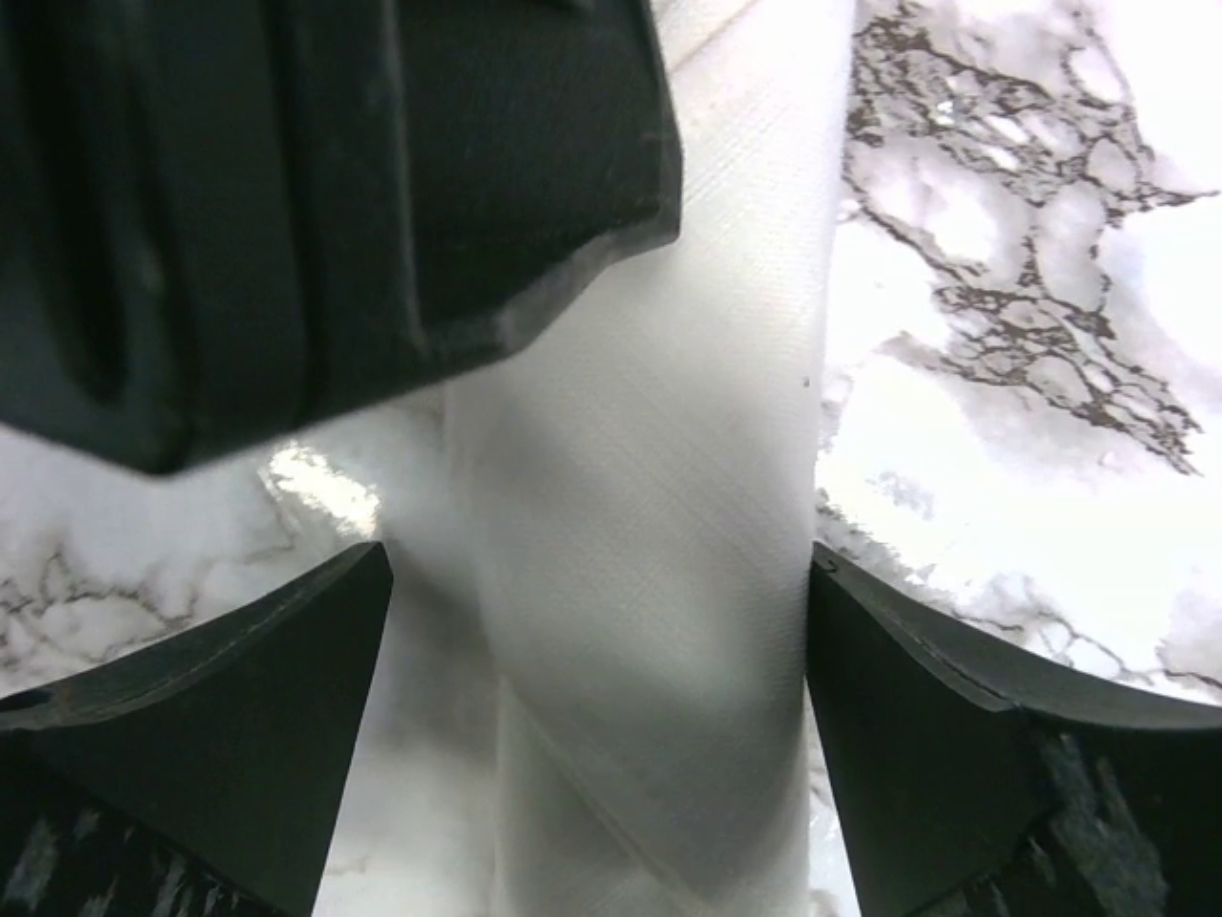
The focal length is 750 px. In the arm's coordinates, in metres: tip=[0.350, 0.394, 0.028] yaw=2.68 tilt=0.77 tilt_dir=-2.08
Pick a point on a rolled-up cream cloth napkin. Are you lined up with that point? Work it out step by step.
Rolled-up cream cloth napkin: at (634, 457)
Spot straight below the gripper: (585, 561)
Offset right in the picture: about 0.007 m
Offset up in the picture: about 0.024 m
Picture right, in the arm's axes = (cos(yaw), sin(yaw)) = (cos(2.68), sin(2.68)) = (-0.895, 0.445)
Picture up, in the arm's axes = (-sin(yaw), cos(yaw)) = (-0.445, -0.895)
Move = offset right * picture right + offset up * picture up = 0.007 * (-0.895, 0.445) + 0.024 * (-0.445, -0.895) = (-0.017, -0.018) m
Goal = tip + move = (0.350, 0.394) + (-0.017, -0.018) = (0.333, 0.376) m
Distance to move = sqrt((-0.017)^2 + (-0.018)^2) = 0.025 m
Lined up (within 0.02 m)? 0.025 >= 0.02, so no
